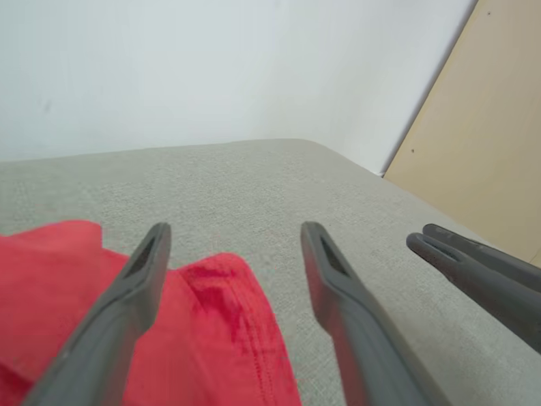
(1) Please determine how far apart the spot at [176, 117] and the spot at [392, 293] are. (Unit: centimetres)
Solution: 45.4 centimetres
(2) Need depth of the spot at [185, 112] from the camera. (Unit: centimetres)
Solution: 59.4 centimetres
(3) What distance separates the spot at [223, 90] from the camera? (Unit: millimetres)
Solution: 622 millimetres
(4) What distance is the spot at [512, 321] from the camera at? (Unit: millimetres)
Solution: 163 millimetres
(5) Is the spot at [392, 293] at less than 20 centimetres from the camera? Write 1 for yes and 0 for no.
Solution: 0
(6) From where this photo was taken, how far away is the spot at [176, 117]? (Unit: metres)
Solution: 0.585 metres
